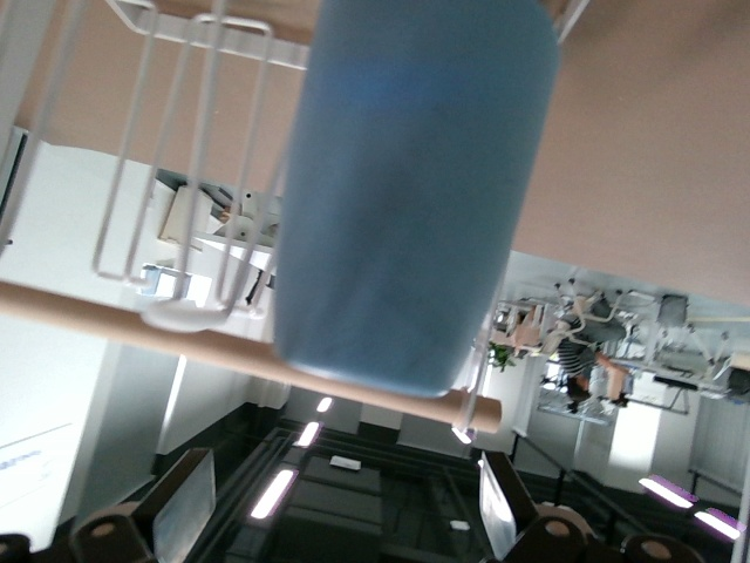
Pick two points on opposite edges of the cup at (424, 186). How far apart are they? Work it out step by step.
Real size ≈ 7.4 cm
Endpoints: (289, 156), (520, 208)
Apparent size = √((520 - 289)² + (208 - 156)²) = 237 px
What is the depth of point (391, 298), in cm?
13.0
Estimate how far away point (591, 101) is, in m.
0.241
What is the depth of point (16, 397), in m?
2.027
